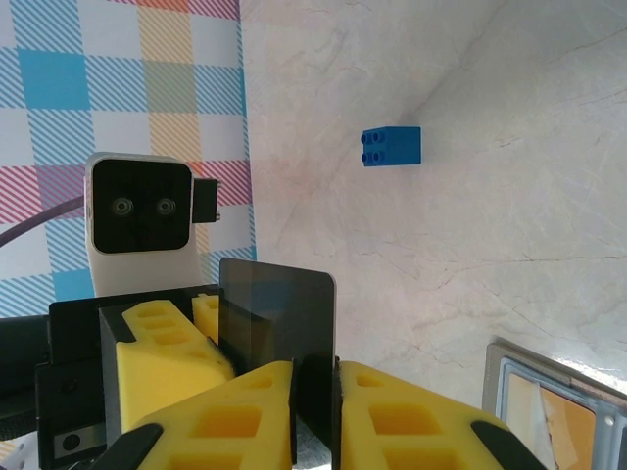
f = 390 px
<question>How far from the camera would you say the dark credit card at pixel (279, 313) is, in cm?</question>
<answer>9.8</answer>
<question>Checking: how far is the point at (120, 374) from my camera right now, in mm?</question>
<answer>113</answer>
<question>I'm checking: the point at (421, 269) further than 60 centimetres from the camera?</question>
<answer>no</answer>
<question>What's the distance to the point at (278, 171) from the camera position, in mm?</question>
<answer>600</answer>
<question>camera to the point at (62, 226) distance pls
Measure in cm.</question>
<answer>62.9</answer>
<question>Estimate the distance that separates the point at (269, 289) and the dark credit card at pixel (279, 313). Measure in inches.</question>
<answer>0.3</answer>
